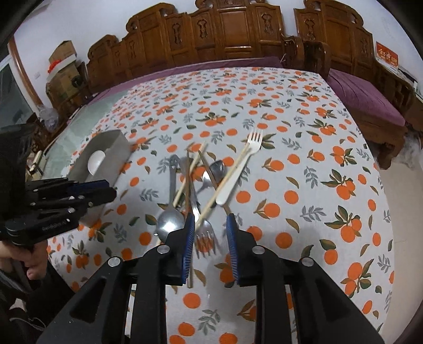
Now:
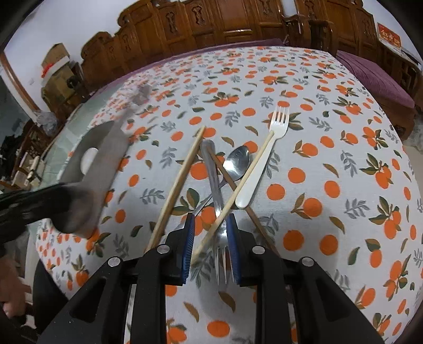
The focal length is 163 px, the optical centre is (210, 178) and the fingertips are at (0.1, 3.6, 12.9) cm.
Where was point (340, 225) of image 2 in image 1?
[295, 225]
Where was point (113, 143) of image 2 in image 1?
[118, 149]
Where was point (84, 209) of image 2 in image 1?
[90, 203]
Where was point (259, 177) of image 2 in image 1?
[234, 184]
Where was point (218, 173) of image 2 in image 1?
[200, 180]
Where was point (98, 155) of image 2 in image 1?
[105, 159]
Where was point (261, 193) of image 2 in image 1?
[231, 196]
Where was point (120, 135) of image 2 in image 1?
[125, 143]
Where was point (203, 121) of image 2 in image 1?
[194, 138]
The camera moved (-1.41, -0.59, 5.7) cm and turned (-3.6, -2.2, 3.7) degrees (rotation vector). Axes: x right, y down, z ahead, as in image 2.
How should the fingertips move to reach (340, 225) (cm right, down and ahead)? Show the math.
Same point in image 1: (295, 225)
Lens distortion: too large to triangulate
Depth ≈ 12.1 cm
Right of the camera ≈ 13.2 cm
Down from the camera ≈ 4.7 cm
Offset = (right, down, depth) − fingertips = (13.2, 4.7, 12.1) − (0.1, 3.6, 12.9) = (13.1, 1.1, -0.8) cm
Between the fingers? no
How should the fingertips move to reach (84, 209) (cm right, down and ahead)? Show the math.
Same point in image 1: (90, 203)
Lens distortion: too large to triangulate
Depth ≈ 18.2 cm
Right of the camera ≈ -18.3 cm
Down from the camera ≈ 4.5 cm
Offset = (right, down, depth) − fingertips = (-18.3, 4.5, 18.2) − (0.1, 3.6, 12.9) = (-18.4, 0.9, 5.3) cm
Between the fingers? no
